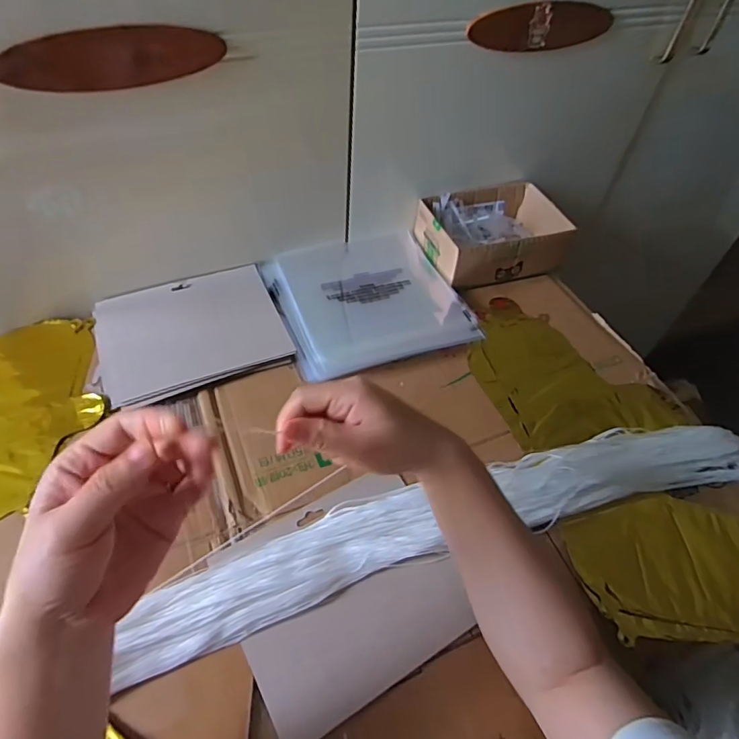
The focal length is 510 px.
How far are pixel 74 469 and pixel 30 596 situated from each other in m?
0.056

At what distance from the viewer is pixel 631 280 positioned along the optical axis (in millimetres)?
1339

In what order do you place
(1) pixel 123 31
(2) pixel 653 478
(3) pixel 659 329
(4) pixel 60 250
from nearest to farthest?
1. (1) pixel 123 31
2. (2) pixel 653 478
3. (4) pixel 60 250
4. (3) pixel 659 329

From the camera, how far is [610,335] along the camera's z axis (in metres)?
0.670

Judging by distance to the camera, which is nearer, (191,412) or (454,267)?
(191,412)

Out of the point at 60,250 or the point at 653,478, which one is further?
the point at 60,250

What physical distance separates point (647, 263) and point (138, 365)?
125.9 centimetres

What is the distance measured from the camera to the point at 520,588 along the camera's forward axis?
1.180ft

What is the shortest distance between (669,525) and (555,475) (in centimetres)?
13.0

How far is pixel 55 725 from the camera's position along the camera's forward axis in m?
0.245

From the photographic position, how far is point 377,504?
1.535ft

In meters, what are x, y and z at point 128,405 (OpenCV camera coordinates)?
(-0.256, 0.038, 0.537)

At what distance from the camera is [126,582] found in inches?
10.16

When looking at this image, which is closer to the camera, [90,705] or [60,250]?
[90,705]

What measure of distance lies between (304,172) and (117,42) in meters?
0.285

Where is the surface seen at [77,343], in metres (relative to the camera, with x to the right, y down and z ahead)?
(-0.345, -0.031, 0.596)

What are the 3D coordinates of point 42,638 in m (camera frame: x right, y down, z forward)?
(-0.152, 0.125, 0.235)

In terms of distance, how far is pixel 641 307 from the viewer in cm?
136.6

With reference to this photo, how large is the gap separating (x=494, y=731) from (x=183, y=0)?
0.797 m

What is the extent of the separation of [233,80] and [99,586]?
1.935 feet

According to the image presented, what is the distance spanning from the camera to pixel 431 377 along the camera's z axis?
1.972ft

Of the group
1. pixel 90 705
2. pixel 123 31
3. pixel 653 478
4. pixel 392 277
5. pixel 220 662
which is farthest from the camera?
pixel 392 277

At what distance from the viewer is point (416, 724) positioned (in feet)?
1.304
